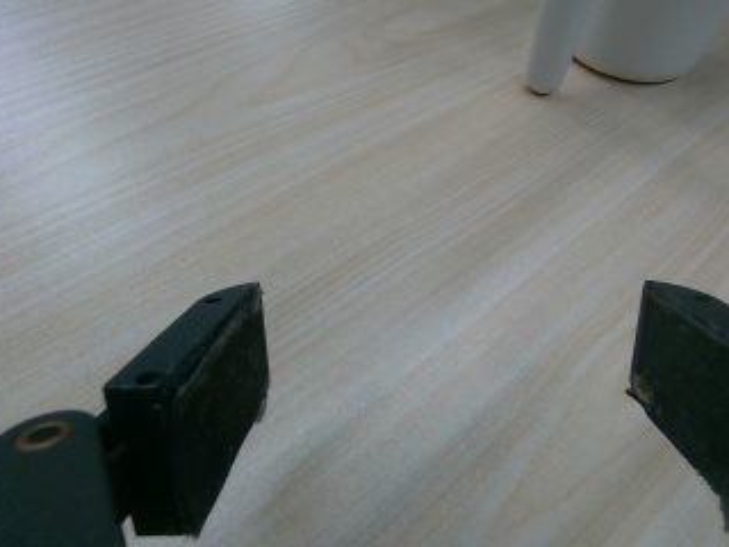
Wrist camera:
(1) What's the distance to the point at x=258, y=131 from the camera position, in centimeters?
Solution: 20.1
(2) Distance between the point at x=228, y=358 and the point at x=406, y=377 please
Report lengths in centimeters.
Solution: 6.6
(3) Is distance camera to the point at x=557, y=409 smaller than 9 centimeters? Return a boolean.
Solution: false
